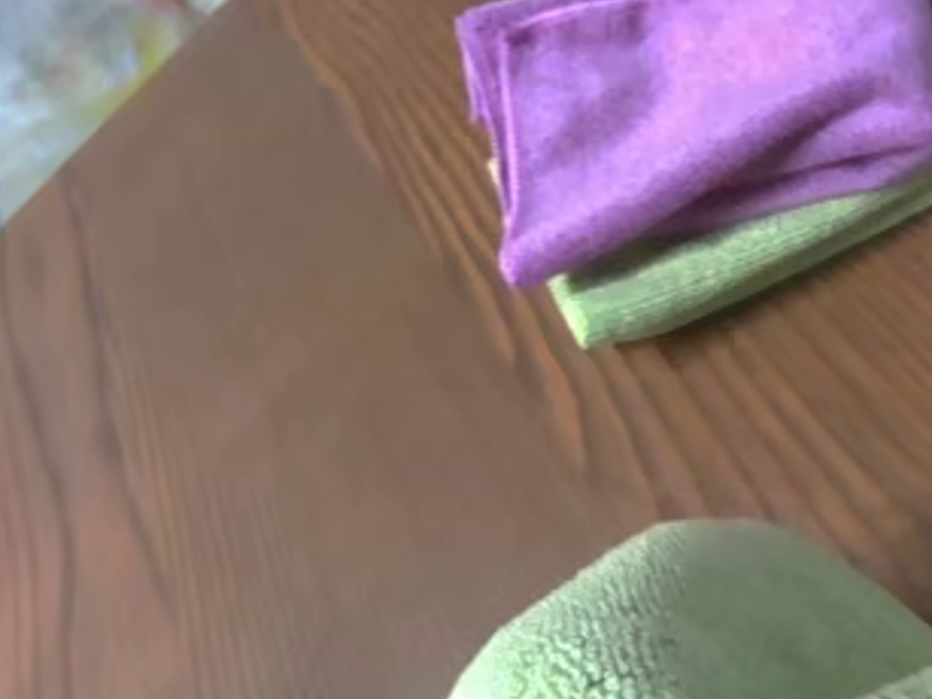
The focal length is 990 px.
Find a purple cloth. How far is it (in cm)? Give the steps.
Location: (705, 89)
Edges: (494, 139), (929, 16)
Span in pixels = √((929 − 494)² + (139 − 16)²) = 452 px
Real span ≈ 14.3 cm
Distance from the camera = focal length × real span / span in pixels = 990 × 14.3 / 452 = 31.3 cm
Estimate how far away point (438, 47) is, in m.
0.499
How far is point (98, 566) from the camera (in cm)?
46.1
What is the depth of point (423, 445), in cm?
38.3
